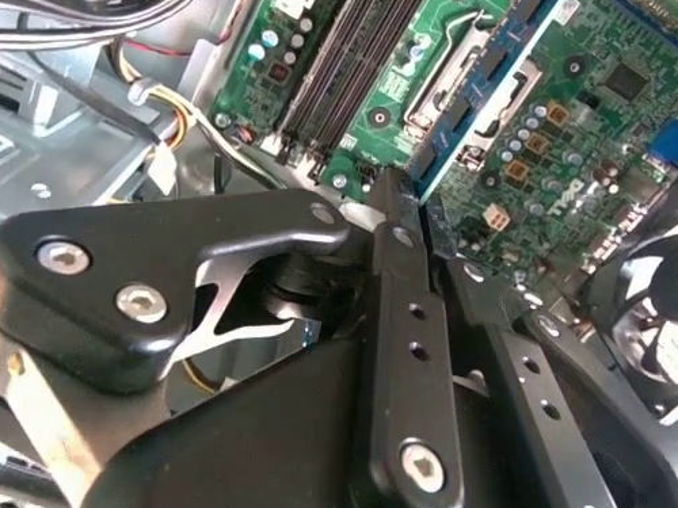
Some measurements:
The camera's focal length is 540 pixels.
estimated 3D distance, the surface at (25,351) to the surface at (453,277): 84 mm
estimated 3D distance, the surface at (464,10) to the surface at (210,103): 142 mm
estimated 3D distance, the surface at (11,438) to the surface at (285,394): 45 mm
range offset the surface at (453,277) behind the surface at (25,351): 48 mm
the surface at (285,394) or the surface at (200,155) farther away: the surface at (200,155)
